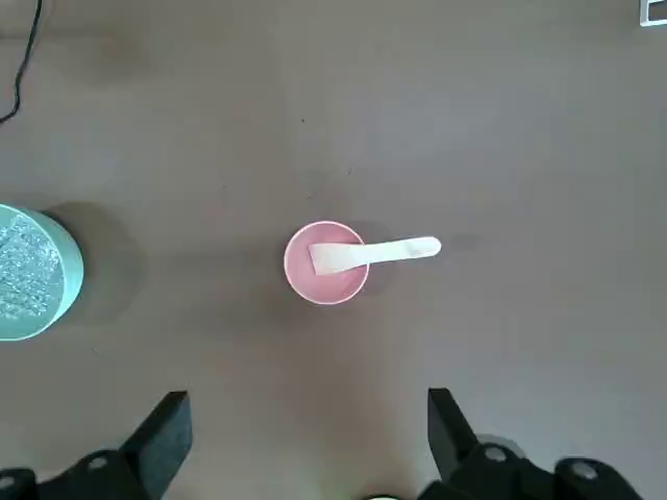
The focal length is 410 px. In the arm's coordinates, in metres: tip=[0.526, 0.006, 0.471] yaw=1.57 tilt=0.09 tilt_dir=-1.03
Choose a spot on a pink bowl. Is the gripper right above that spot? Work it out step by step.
Pink bowl: at (331, 289)
Where the gripper would land: (352, 241)
Offset right in the picture ≈ -0.031 m
Offset up in the picture ≈ -0.071 m
Picture right, in the arm's axes = (cos(yaw), sin(yaw)) = (cos(1.57), sin(1.57)) = (0.001, 1.000)
Picture up, in the arm's axes = (-sin(yaw), cos(yaw)) = (-1.000, 0.001)
Move = offset right * picture right + offset up * picture up = -0.031 * (0.001, 1.000) + (-0.071) * (-1.000, 0.001) = (0.071, -0.031) m
Target = tip + move = (0.526, 0.006) + (0.071, -0.031) = (0.597, -0.025) m
Length of the move = sqrt(0.071^2 + (-0.031)^2) = 0.077 m
Lined up (within 0.02 m)? 0.077 >= 0.02, so no
